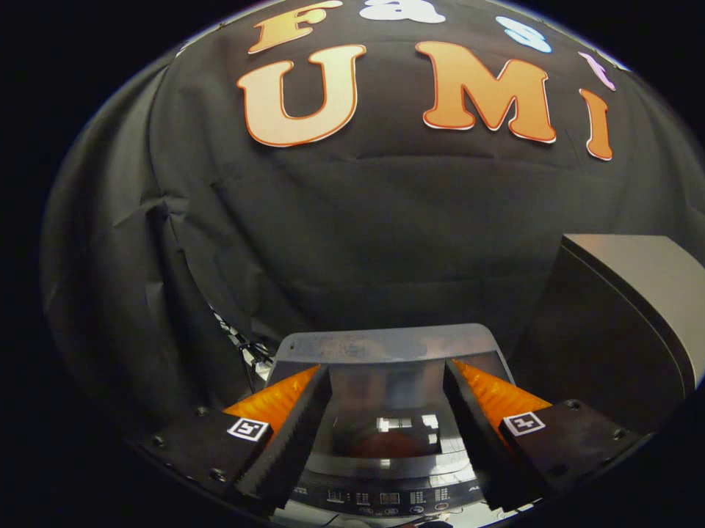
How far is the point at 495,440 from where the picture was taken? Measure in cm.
5.2 cm
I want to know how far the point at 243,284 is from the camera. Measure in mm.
739 mm
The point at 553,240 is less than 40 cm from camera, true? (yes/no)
no
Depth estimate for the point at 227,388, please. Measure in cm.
70.5 cm
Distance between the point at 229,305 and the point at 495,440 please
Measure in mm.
841 mm
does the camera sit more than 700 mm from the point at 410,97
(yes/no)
no
